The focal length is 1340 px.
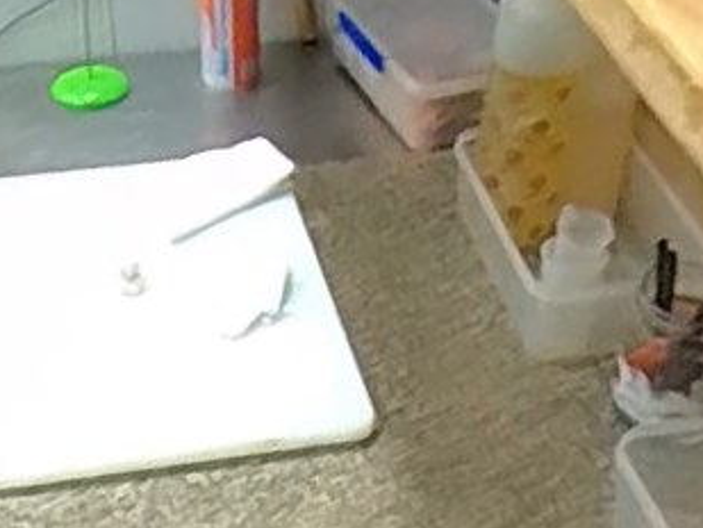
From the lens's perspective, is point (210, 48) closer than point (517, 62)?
No

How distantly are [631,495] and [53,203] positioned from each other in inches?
24.08

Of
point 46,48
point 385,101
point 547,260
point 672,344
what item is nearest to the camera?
point 672,344

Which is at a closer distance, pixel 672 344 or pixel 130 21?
pixel 672 344

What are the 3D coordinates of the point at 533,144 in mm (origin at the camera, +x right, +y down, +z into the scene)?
(158, -103, 1188)

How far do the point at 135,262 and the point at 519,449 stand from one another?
14.82 inches

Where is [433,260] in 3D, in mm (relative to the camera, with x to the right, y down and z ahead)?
(76, -3, 1257)

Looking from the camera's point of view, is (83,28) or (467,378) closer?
(467,378)

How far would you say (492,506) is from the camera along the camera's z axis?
3.249 ft

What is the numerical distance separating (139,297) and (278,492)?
0.789 ft

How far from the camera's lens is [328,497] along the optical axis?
0.998 meters

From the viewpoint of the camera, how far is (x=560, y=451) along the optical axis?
1.046 metres

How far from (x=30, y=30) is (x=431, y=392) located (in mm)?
783

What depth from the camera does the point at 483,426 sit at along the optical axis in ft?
3.490

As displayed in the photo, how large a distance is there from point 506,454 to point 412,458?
0.238 feet

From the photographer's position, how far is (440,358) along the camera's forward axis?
44.73 inches

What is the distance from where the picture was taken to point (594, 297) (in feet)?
3.686

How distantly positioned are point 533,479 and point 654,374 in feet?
0.403

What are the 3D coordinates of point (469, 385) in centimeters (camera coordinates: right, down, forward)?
(9.7, 10.0, 110.3)

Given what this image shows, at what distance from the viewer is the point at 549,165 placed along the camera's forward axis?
1.208m

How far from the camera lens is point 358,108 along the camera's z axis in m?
1.650

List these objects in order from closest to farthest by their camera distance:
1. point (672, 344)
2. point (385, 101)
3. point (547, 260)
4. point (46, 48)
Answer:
point (672, 344)
point (547, 260)
point (385, 101)
point (46, 48)

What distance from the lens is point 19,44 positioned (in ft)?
5.310
